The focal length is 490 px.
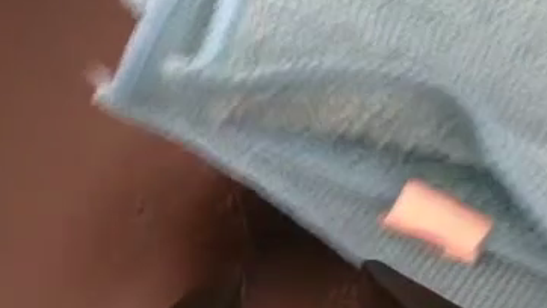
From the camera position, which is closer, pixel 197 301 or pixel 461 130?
pixel 197 301

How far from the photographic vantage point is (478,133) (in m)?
0.118

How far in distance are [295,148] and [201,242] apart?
0.034 meters

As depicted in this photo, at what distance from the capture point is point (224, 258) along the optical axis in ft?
0.405

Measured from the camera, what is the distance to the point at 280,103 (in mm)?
120

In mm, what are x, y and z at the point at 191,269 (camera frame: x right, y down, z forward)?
(-21, 30, 124)

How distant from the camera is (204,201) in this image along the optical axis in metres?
0.123

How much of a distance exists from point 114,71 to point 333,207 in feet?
0.208

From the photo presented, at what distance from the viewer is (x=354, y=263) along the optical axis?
12.1cm

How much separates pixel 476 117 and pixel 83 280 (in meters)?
0.107

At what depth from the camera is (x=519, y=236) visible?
4.63 inches

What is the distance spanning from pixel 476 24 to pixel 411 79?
0.020 m

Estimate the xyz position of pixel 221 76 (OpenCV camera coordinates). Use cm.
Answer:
(-1.2, -1.8, 11.8)

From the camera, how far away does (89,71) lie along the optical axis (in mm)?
122

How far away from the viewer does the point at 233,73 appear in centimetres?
11.8

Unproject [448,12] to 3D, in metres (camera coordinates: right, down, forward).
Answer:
(0.041, -0.033, 0.119)

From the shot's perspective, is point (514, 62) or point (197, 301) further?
point (514, 62)

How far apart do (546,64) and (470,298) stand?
0.192 feet

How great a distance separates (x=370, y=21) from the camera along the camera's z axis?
0.119 meters

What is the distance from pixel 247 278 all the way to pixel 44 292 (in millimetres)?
55
